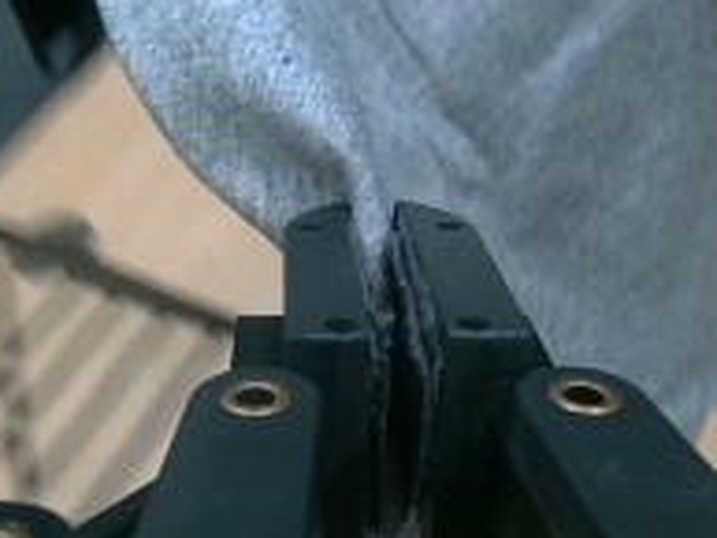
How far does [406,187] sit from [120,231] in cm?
36.3

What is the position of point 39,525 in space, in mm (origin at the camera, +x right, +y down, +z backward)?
(-24, 19, -60)

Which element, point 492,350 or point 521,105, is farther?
point 521,105

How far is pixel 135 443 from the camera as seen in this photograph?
368 millimetres

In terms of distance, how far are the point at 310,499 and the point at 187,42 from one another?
7.5cm

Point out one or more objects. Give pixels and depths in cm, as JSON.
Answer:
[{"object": "grey cloth", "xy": [495, 64], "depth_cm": 16.0}]

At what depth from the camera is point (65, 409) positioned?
1.267ft

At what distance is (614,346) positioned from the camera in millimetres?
178

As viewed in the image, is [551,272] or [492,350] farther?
[551,272]

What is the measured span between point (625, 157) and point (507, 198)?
0.036 metres

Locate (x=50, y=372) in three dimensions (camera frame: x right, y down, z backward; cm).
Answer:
(-15.8, 5.3, -40.3)

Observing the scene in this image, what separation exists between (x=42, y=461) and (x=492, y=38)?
302 mm

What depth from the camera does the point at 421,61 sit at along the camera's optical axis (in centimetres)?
15.2

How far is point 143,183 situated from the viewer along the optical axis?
49.4cm

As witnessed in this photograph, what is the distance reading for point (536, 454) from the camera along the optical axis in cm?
6.9

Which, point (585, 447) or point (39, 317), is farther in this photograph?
point (39, 317)

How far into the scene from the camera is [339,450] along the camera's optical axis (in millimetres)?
86

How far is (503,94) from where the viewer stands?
16.2 centimetres
